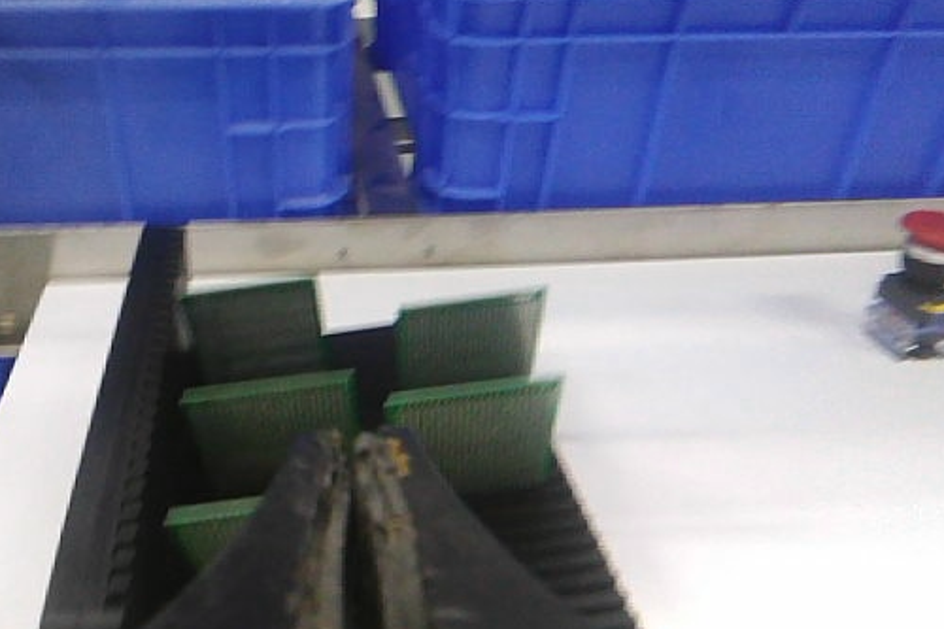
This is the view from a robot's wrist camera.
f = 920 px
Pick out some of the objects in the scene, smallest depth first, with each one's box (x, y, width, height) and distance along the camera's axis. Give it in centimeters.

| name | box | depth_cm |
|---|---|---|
| green rectangular block | [164, 497, 98, 73] | 28.3 |
| green rectangular block | [385, 378, 178, 115] | 33.7 |
| green rectangular block | [179, 370, 180, 129] | 34.0 |
| green rectangular block | [395, 289, 151, 100] | 39.4 |
| green rectangular block | [181, 280, 146, 103] | 40.6 |

